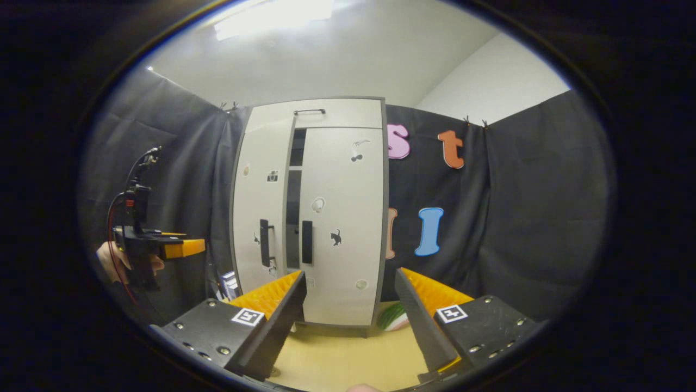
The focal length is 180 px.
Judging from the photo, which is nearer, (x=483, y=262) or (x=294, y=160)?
(x=294, y=160)

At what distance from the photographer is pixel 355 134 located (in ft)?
1.750

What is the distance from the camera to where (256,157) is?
0.483 m

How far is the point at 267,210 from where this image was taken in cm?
45.5

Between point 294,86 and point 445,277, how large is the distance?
2863 millimetres

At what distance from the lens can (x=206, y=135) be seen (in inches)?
25.92

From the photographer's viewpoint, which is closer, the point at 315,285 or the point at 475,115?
the point at 315,285

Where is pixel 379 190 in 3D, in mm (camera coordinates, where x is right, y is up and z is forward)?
(93, 34, 522)

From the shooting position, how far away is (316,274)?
19.86 inches

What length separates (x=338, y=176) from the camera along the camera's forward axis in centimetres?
52.5

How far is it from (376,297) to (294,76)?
2.579 m

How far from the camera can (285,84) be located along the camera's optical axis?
1.754 m

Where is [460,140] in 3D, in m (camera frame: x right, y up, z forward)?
(0.743, 0.446, 0.918)

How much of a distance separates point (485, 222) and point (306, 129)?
1184mm

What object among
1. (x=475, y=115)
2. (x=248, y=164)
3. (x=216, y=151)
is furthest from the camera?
(x=475, y=115)

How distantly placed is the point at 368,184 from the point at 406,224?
1.583 feet

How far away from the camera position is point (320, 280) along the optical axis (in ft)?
1.651

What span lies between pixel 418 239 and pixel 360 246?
1.724ft

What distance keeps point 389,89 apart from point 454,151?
1761 mm

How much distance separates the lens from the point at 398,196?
0.883 meters

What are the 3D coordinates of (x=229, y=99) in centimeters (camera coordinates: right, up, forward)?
(-185.6, 178.2, 178.9)

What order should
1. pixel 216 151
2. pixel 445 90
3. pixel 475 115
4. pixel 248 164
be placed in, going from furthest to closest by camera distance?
pixel 445 90 > pixel 475 115 > pixel 216 151 > pixel 248 164

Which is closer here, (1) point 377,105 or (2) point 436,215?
(1) point 377,105
